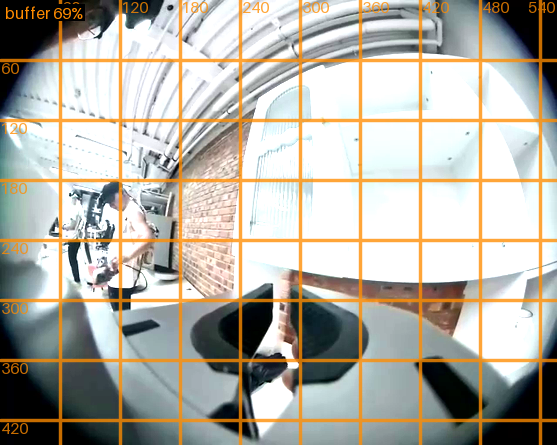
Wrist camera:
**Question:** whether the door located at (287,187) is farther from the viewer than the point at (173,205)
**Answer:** Nope

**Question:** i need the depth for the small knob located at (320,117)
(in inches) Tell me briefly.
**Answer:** About 9.6 in from the camera.

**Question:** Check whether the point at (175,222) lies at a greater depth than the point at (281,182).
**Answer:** Yep

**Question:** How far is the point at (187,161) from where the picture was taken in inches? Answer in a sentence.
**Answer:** The point at (187,161) sits about 81.1 in away.

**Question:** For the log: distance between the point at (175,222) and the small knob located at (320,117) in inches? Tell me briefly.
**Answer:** About 96.1 in apart.

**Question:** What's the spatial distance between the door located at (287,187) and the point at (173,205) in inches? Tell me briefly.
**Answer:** approx 111.1 in

